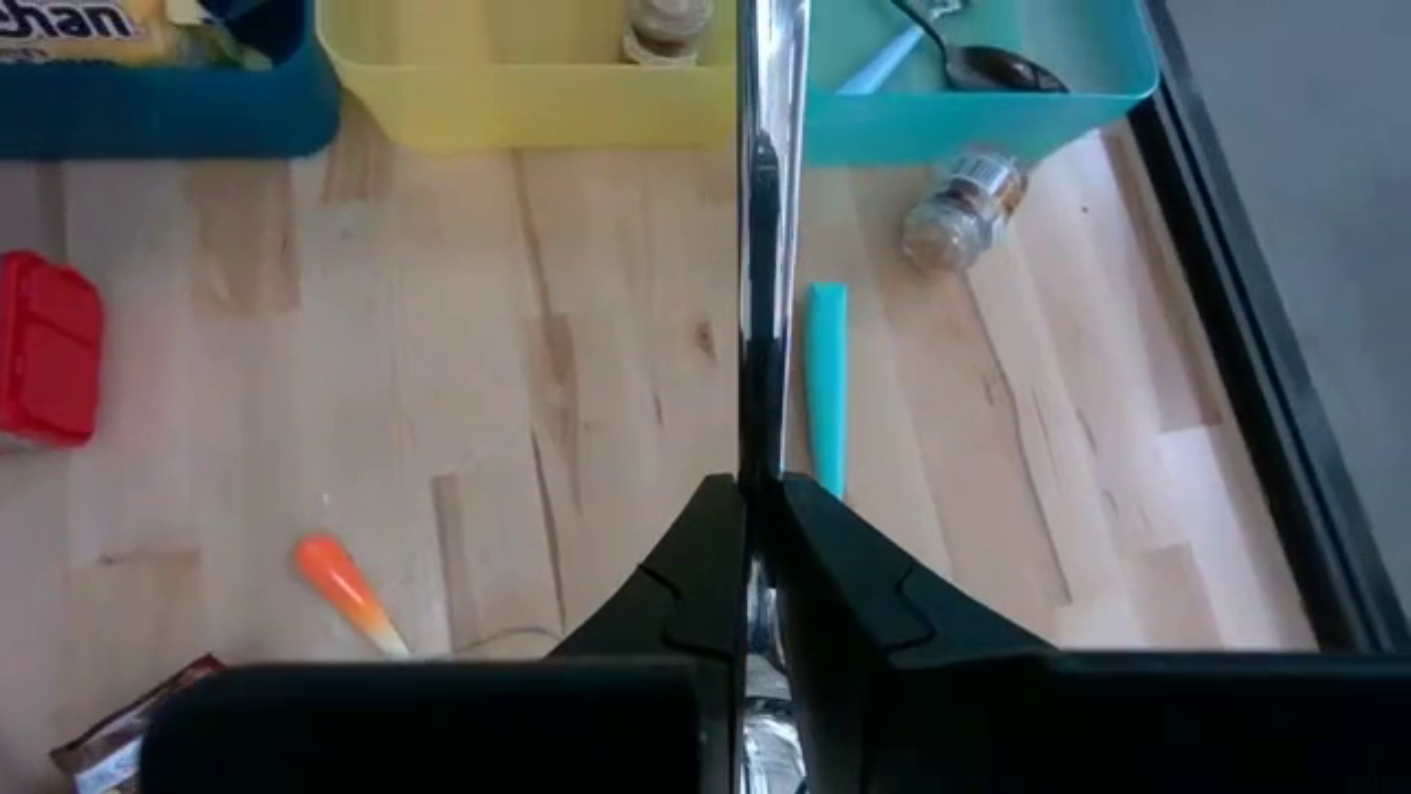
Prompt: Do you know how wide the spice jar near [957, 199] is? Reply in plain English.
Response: The span of the spice jar near [957, 199] from edge to edge is 3.7cm.

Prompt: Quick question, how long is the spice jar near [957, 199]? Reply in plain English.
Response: The object referred to as the spice jar near [957, 199] is roughly 6.7cm long.

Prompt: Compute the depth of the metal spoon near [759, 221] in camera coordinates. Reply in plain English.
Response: The distance from the camera to the metal spoon near [759, 221] comes out to 9.3cm.

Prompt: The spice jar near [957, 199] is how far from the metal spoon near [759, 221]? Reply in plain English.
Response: A string stretched from the metal spoon near [759, 221] to the spice jar near [957, 199] would measure 27.9cm.

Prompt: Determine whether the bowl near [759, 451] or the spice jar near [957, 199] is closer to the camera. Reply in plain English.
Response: Of the bowl near [759, 451] and the spice jar near [957, 199], the camera is closer to the bowl.

